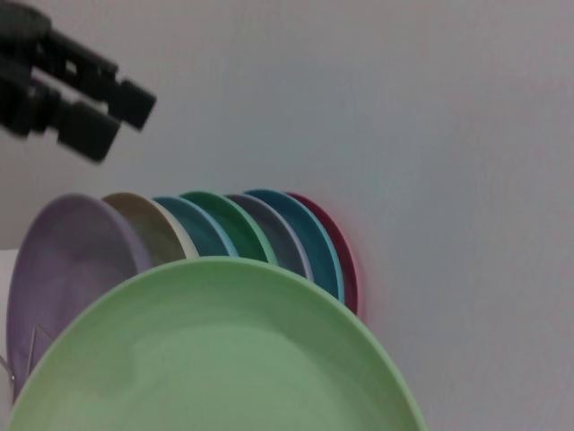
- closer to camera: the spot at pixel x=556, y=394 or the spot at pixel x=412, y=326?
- The spot at pixel x=556, y=394
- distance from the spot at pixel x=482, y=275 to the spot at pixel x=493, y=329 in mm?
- 43 millimetres
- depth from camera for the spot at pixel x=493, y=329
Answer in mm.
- 429 millimetres
